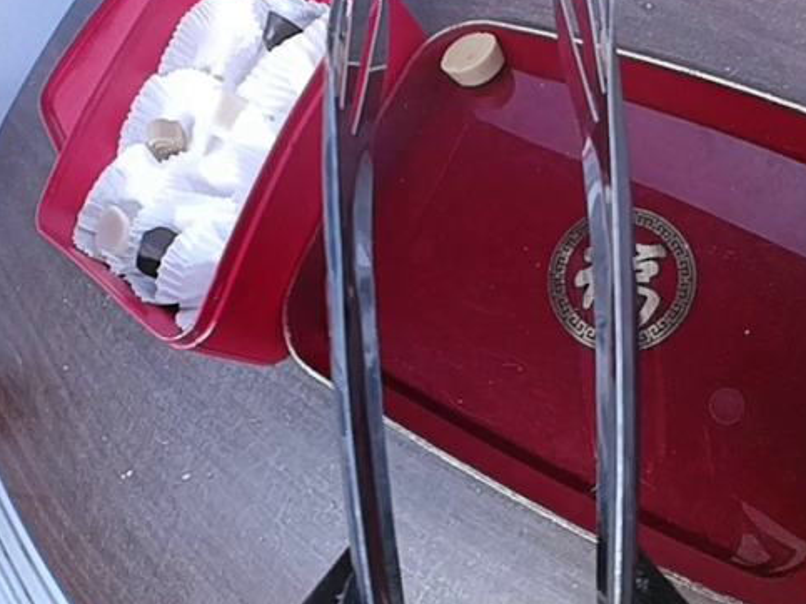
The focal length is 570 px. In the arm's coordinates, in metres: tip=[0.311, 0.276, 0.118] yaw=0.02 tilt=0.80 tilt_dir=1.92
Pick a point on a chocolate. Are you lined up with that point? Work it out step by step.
Chocolate: pixel (154, 244)
Going straight down, the gripper lands at: (580, 514)
Gap right in the image: about -0.203 m
Gap up in the image: about 0.118 m
Image right, in the arm's axes = (cos(yaw), sin(yaw)) = (cos(0.02), sin(0.02)) = (1.000, 0.020)
Image up, in the arm's axes = (-sin(yaw), cos(yaw)) = (-0.020, 1.000)
Move = gap right * image right + gap up * image up = -0.203 * (1.000, 0.020) + 0.118 * (-0.020, 1.000) = (-0.205, 0.114) m
New position = tip + move = (0.311, 0.276) + (-0.205, 0.114) = (0.106, 0.390) m
Distance to move = sqrt((-0.205)^2 + 0.114^2) = 0.235 m
Lined up (within 0.02 m)? 0.235 >= 0.02, so no
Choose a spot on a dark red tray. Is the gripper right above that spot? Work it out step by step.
Dark red tray: pixel (803, 266)
Going straight down, the gripper lands at: (580, 514)
Gap right in the image: about 0.087 m
Gap up in the image: about 0.080 m
Image right, in the arm's axes = (cos(yaw), sin(yaw)) = (cos(0.02), sin(0.02)) = (1.000, 0.020)
Image up, in the arm's axes = (-sin(yaw), cos(yaw)) = (-0.020, 1.000)
Move = gap right * image right + gap up * image up = 0.087 * (1.000, 0.020) + 0.080 * (-0.020, 1.000) = (0.085, 0.082) m
New position = tip + move = (0.311, 0.276) + (0.085, 0.082) = (0.396, 0.358) m
Distance to move = sqrt(0.085^2 + 0.082^2) = 0.118 m
Lined up (within 0.02 m)? 0.118 >= 0.02, so no
